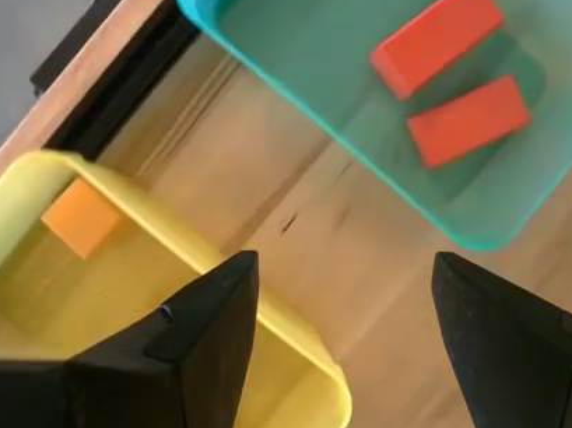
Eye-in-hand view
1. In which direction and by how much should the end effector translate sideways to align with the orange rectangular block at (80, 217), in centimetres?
left: 12.7 centimetres
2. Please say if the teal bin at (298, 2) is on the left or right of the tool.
left
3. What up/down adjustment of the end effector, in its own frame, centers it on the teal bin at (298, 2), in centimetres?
up: 7.1 centimetres
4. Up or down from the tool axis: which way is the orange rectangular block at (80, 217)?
down
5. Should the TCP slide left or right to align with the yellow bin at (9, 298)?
left
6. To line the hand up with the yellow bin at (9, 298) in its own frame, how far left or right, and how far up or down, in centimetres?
left: 18.5 centimetres / down: 8.8 centimetres
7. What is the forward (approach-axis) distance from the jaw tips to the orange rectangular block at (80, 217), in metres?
approx. 0.112 metres
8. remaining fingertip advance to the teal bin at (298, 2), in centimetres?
approx. 17.7 centimetres
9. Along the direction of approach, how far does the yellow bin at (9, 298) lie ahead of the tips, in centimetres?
approx. 12.5 centimetres
